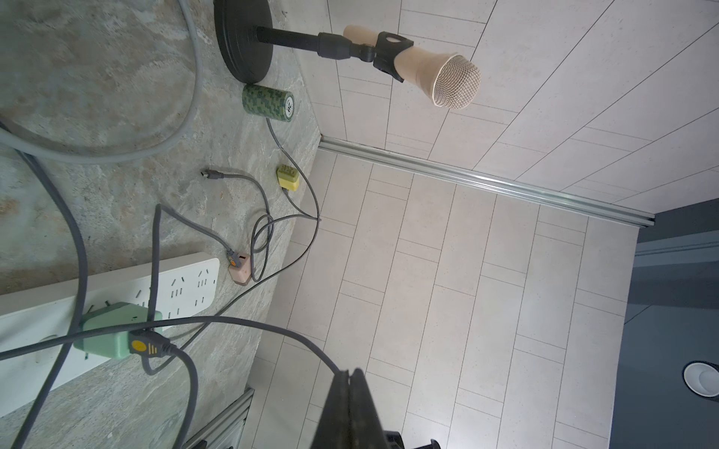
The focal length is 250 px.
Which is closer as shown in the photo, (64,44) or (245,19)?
(64,44)

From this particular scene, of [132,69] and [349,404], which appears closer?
[349,404]

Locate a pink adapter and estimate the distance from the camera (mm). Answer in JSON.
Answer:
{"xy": [239, 268], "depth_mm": 431}

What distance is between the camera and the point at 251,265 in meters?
0.45

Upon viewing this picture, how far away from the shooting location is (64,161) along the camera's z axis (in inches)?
7.32

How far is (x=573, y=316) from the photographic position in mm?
674

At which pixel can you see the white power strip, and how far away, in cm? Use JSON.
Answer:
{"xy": [187, 278], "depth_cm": 30.4}

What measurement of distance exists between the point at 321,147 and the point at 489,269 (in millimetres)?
601

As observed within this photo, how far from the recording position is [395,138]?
2.270 ft

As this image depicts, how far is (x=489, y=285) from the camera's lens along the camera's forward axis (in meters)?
0.70

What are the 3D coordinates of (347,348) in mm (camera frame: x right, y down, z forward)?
(-5, 296, 702)

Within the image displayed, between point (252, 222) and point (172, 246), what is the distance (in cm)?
17.5

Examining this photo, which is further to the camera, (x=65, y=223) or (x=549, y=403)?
(x=549, y=403)

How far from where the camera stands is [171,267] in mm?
283

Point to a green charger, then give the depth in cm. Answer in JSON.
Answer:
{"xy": [112, 344], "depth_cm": 18.6}

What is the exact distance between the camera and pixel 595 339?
66.2cm

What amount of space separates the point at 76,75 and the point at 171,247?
17.4cm

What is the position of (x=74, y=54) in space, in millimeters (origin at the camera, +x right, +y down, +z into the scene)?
(-197, -123, 180)

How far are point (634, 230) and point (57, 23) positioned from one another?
44.39 inches

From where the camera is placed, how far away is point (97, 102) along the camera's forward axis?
0.653ft
